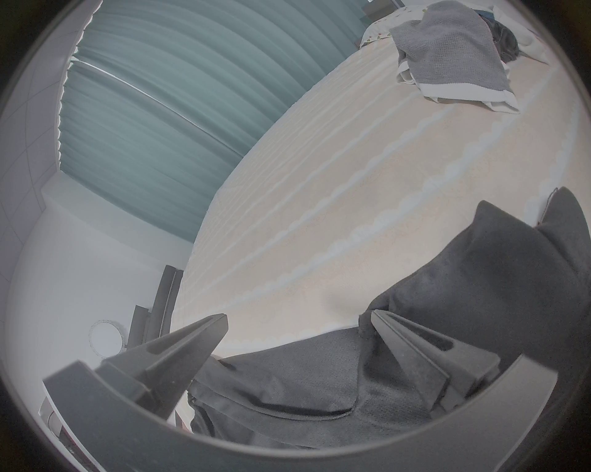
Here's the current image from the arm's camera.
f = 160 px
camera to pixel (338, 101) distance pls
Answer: ~338 millimetres.
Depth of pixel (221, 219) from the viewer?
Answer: ~640 millimetres.
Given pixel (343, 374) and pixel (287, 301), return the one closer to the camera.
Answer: Pixel (343, 374).
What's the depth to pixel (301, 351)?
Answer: ~135 millimetres.
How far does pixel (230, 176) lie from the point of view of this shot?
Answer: ~1127 millimetres.
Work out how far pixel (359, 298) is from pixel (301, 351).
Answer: ~77 millimetres.
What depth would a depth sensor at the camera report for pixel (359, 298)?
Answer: ~127 millimetres.
